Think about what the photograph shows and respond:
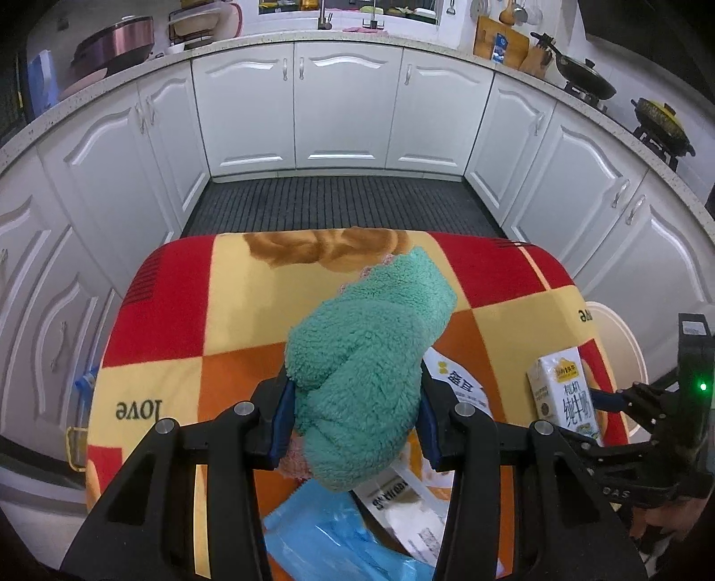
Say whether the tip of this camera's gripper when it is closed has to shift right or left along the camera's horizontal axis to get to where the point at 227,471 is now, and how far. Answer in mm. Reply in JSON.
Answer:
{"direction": "left", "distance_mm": 30}

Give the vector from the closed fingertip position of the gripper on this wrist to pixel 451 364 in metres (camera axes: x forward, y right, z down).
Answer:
(0.079, 0.080, 0.024)

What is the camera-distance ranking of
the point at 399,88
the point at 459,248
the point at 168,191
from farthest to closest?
the point at 399,88 → the point at 168,191 → the point at 459,248

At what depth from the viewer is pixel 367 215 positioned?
1.140 metres

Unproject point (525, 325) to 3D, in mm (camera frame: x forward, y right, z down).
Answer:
(248, 180, 34)

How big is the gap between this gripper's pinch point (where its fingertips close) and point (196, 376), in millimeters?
149

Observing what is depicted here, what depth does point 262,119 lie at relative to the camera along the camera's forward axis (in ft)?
3.303

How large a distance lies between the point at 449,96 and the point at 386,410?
1.372 metres

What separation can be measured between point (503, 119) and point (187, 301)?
133.0cm

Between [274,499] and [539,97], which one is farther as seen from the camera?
[539,97]

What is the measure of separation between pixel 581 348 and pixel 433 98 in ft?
4.002

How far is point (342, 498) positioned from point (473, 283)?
0.784ft

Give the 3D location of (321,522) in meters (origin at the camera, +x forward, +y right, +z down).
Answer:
(0.115, -0.018, 0.129)

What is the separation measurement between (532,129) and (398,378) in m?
1.162

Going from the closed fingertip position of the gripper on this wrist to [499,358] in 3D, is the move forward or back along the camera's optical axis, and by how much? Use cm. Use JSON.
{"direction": "forward", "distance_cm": 9.4}

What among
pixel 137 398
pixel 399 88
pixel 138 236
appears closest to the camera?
pixel 137 398

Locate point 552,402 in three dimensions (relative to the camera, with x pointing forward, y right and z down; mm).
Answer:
(164, 158, 88)

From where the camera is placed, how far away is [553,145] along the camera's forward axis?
2.222 ft

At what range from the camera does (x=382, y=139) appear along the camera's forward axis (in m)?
1.168

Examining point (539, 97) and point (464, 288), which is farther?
point (539, 97)

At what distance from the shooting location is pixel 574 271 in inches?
27.46

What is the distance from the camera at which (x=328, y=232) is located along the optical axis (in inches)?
11.90

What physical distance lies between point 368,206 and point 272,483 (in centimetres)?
115.1

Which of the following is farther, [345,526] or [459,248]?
[459,248]

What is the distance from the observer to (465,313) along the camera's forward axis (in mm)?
252

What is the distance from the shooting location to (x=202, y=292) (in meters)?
0.244

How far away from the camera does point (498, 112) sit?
0.932m
